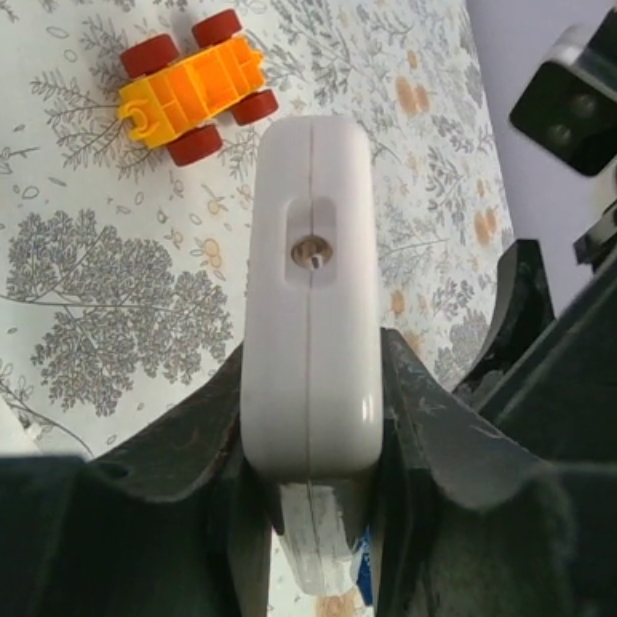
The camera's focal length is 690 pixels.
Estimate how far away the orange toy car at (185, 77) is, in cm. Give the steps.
Physical span: about 6.1 cm
Opposite edges: (163, 33), (221, 148)
Span in the image = sqrt((221 - 163)^2 + (148 - 33)^2) = 129 px
Distance from the camera = focal length * physical span / span in the image = 690 * 6.1 / 129 = 32.6 cm
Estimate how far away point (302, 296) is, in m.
0.086
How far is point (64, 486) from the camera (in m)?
0.038
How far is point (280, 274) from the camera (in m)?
0.087
